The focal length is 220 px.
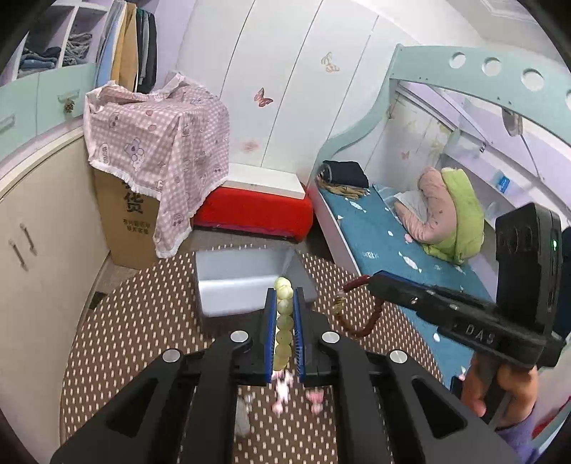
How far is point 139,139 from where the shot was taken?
604 millimetres

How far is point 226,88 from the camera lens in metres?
1.140

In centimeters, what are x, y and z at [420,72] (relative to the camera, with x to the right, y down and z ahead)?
(79.6, -98.6, 84.0)

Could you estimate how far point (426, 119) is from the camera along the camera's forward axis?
4.485 ft

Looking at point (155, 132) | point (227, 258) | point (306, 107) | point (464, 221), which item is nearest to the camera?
point (227, 258)

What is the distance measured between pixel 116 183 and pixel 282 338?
982 millimetres

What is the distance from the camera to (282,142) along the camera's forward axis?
4.780ft

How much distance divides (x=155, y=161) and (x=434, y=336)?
1.267 meters

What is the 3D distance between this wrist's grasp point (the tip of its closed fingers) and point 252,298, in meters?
0.197

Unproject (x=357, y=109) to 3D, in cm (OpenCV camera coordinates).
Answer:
(51.1, -93.5, 132.8)

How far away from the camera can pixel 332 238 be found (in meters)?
1.210

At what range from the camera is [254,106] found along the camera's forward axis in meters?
1.259

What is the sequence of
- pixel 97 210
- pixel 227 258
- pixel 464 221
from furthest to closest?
pixel 464 221 → pixel 97 210 → pixel 227 258

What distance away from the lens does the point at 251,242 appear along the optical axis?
1.496 m

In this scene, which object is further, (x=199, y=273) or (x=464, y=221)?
(x=464, y=221)

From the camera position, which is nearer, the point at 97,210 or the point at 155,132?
the point at 155,132

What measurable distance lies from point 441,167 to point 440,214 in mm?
850

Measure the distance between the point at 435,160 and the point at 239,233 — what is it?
186.2 centimetres

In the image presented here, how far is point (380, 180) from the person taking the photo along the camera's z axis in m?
1.729

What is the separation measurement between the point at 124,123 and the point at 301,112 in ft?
3.681

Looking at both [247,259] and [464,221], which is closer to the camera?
[247,259]

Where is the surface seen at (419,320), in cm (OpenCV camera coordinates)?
(55.1, 33.6, 75.4)

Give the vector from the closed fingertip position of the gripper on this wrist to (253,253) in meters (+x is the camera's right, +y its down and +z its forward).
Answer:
(-0.045, -0.015, 0.174)

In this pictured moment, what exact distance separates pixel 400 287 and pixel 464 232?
1.419 meters

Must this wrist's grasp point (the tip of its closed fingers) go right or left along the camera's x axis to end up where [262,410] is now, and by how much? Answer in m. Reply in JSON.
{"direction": "left", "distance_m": 0.027}

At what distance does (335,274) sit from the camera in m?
0.409

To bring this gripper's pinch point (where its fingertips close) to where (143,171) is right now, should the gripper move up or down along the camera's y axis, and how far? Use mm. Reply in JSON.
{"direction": "up", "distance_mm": 277}
